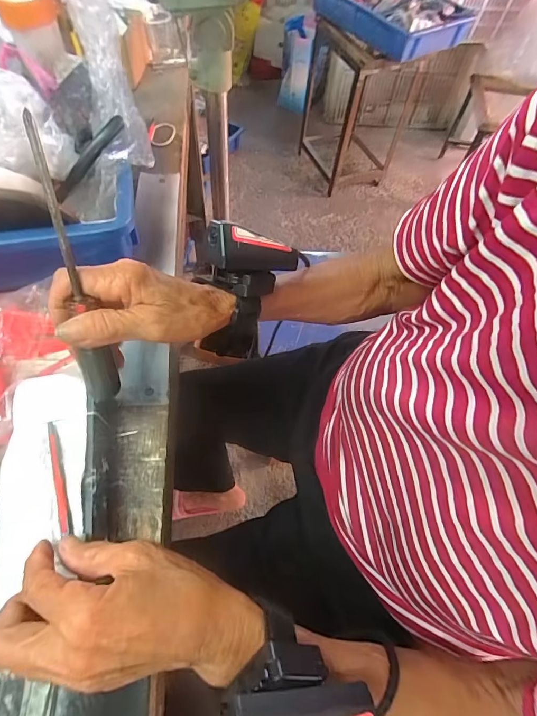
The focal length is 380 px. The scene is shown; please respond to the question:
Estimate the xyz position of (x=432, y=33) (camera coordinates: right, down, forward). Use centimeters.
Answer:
(43.4, -87.1, 106.1)

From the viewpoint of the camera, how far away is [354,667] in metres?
0.214

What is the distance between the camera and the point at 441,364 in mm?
254

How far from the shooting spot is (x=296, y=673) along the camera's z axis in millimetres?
178

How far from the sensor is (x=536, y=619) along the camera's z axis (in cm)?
21.1

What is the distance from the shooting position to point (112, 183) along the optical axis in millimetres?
371

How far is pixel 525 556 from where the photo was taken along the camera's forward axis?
20.9 cm

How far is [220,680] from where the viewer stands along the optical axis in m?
0.201

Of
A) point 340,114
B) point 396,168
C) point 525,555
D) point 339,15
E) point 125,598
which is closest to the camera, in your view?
point 125,598

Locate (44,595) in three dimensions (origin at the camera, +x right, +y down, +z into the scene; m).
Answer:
(-0.112, 0.117, 0.182)

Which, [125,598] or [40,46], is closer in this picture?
[125,598]

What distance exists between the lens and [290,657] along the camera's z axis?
18.4 centimetres

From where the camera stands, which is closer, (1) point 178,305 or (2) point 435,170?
(1) point 178,305

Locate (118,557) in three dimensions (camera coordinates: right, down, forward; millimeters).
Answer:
(-85, 112, 209)

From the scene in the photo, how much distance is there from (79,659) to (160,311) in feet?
0.609

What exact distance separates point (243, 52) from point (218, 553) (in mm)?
2138

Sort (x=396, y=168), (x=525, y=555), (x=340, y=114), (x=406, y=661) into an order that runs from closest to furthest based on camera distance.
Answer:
(x=525, y=555)
(x=406, y=661)
(x=396, y=168)
(x=340, y=114)

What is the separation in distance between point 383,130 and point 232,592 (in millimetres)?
2035

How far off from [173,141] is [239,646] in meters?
0.600

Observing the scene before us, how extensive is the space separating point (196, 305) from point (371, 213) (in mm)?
1361

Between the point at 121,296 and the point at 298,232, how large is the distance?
1269 millimetres

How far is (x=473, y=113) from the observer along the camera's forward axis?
60.00 inches

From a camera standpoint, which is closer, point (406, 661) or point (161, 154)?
point (406, 661)
